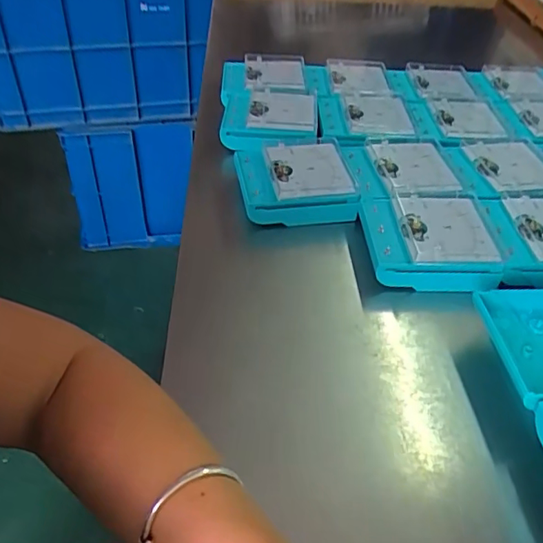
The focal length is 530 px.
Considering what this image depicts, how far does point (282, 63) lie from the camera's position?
0.754 meters

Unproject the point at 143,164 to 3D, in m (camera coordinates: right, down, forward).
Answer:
(-0.366, -0.307, 1.508)

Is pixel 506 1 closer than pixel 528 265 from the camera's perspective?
No

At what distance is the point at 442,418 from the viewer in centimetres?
38.1

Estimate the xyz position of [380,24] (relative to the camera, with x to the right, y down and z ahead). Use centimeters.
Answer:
(25.9, -58.9, 125.3)

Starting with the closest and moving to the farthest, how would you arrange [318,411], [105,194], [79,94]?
1. [318,411]
2. [79,94]
3. [105,194]

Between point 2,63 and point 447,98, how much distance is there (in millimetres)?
1041

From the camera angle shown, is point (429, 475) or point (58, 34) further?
point (58, 34)

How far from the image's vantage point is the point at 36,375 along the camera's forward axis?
0.316m

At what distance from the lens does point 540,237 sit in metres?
0.489

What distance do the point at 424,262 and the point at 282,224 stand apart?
0.481 ft

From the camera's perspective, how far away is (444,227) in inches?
19.25

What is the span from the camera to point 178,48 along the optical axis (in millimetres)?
1208

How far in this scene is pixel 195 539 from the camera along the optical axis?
0.855 ft

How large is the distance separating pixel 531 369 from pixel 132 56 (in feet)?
3.886

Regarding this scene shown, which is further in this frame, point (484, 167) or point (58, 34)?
point (58, 34)

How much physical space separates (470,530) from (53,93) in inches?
51.57

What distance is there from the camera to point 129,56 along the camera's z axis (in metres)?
1.264

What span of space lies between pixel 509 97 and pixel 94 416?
671 millimetres

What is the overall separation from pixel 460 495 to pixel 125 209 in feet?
4.549

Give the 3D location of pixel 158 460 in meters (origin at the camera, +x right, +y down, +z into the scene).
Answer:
(-0.064, 0.106, 0.295)

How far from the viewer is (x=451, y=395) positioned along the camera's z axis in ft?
1.299

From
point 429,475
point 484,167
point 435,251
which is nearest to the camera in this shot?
point 429,475
